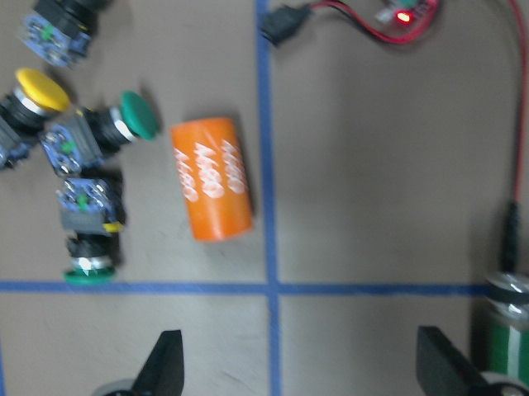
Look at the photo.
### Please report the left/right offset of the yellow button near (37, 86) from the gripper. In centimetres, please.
Left: 17.8 centimetres

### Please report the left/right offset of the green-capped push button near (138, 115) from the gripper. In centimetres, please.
Left: 10.5 centimetres

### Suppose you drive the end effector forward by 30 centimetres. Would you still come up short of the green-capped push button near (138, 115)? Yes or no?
No

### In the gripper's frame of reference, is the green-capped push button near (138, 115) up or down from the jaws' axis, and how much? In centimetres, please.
Up: 10.4 centimetres

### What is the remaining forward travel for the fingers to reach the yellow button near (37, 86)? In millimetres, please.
127 millimetres

